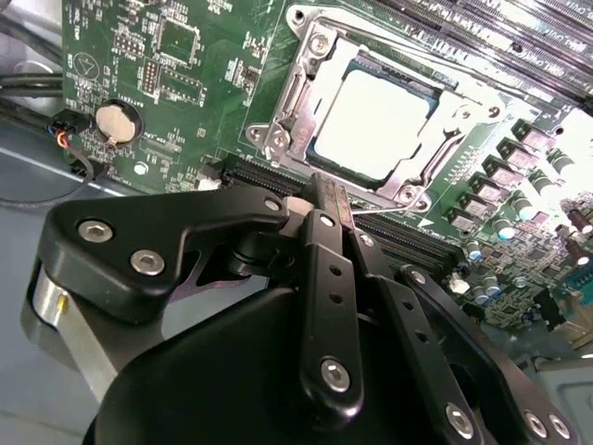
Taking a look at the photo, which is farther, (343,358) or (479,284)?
(479,284)

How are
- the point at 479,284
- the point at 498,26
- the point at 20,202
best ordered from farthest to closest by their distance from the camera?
the point at 479,284 → the point at 20,202 → the point at 498,26

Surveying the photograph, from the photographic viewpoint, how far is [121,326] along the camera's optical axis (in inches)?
2.71

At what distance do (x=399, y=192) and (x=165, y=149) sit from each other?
0.124m

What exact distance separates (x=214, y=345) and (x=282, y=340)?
0.014 m

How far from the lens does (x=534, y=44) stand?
142 mm

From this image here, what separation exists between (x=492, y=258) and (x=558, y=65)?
107 millimetres

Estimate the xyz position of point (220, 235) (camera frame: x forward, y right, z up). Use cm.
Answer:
(9.6, -2.0, -0.4)

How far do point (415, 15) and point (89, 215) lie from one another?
0.445 feet

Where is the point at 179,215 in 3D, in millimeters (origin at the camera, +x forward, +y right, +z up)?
(88, -28, 1)

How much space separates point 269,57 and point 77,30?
0.286ft

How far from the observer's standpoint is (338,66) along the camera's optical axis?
0.152 m

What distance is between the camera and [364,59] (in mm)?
150

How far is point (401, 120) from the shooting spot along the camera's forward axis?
0.162m

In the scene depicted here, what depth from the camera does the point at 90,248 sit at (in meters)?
0.068

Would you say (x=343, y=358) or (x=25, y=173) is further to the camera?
(x=25, y=173)

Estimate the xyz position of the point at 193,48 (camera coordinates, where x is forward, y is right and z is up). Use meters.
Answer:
(0.161, -0.045, 0.076)

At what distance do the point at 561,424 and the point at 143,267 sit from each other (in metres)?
0.096

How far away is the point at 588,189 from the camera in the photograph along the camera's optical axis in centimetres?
17.8

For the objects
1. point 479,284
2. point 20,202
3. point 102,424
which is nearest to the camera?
point 102,424

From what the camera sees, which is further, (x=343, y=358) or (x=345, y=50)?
(x=345, y=50)

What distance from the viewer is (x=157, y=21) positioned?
6.15 inches

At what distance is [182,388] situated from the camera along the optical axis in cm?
5.6
